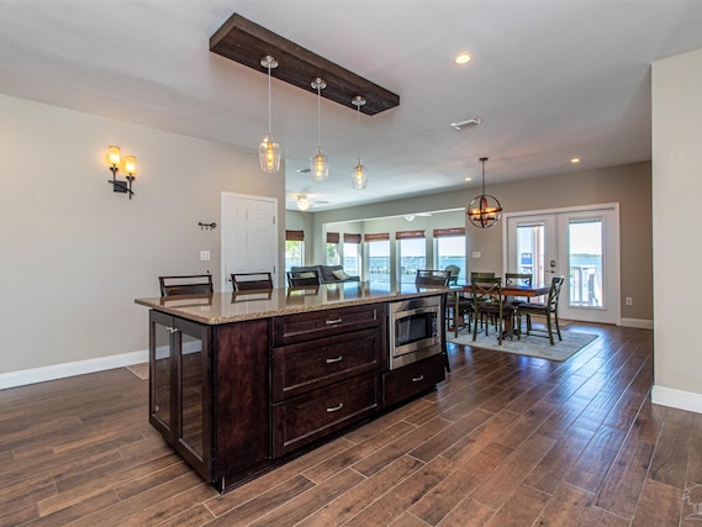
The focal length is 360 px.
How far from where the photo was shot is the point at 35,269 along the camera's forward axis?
3.49 m

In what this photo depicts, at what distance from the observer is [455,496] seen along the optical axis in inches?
66.8

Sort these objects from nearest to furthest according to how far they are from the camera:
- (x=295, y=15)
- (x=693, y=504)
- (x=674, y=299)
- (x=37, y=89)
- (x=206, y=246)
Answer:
(x=693, y=504)
(x=295, y=15)
(x=674, y=299)
(x=37, y=89)
(x=206, y=246)

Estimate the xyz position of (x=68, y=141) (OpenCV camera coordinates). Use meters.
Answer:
(-2.87, -1.24, 3.67)

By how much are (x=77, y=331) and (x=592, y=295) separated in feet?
25.1

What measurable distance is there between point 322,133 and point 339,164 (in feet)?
4.89

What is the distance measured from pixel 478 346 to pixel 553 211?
3.53 meters

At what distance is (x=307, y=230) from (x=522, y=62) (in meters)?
9.54

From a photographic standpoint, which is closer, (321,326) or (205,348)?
(205,348)

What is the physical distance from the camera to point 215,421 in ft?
5.61

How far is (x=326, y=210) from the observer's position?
37.2ft

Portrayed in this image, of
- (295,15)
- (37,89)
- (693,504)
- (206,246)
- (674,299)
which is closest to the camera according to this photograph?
(693,504)

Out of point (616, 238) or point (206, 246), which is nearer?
point (206, 246)

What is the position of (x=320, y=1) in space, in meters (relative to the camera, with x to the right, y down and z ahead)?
(-0.18, -1.53, 2.08)

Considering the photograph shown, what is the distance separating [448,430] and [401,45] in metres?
2.67

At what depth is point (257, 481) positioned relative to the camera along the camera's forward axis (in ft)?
6.04

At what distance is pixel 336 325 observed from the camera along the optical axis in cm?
220

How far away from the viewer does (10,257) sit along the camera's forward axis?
3.37 m

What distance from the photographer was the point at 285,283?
6.00 m

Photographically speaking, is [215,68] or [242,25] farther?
[215,68]

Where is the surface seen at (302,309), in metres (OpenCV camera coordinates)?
(-0.26, 0.25, 1.96)

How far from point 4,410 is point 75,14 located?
289cm

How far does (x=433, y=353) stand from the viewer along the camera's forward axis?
2954 mm
